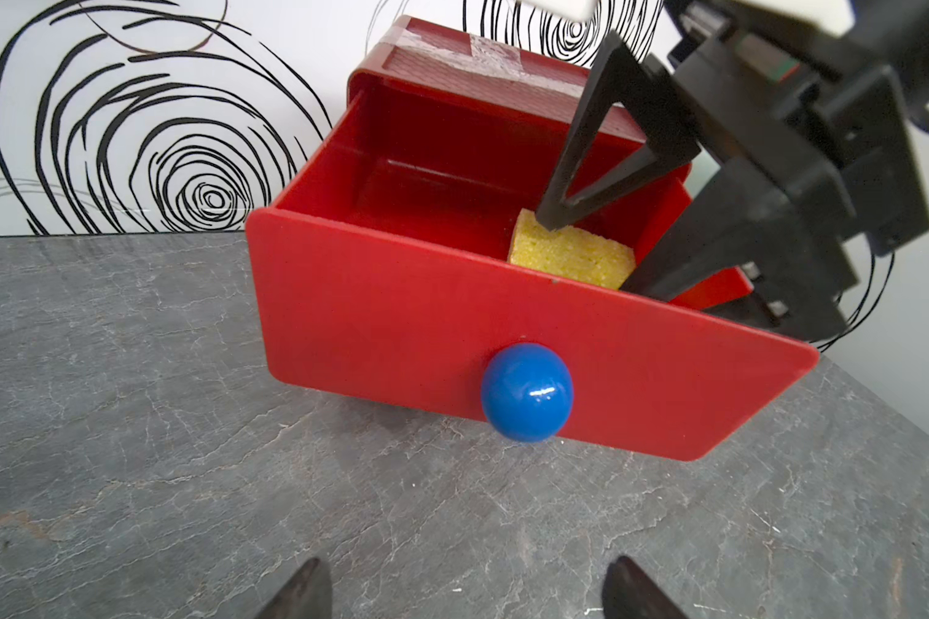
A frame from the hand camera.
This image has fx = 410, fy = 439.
Operator: Answer right or left: which side of the gripper is the yellow sponge on in the image?
Robot: right
Operator: Based on the image, should the gripper go right or left to steer clear of the blue knob?
Robot: left
Operator: With respect to the camera, is the yellow sponge moved farther or closer when it's brought to the blue knob?
Robot: closer
